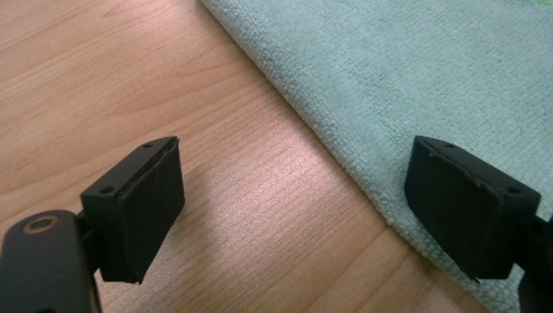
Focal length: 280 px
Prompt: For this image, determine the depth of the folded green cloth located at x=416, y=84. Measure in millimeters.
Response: ~110 mm

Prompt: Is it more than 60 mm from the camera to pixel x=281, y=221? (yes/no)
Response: yes

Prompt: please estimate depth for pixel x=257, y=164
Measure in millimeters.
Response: ~109 mm

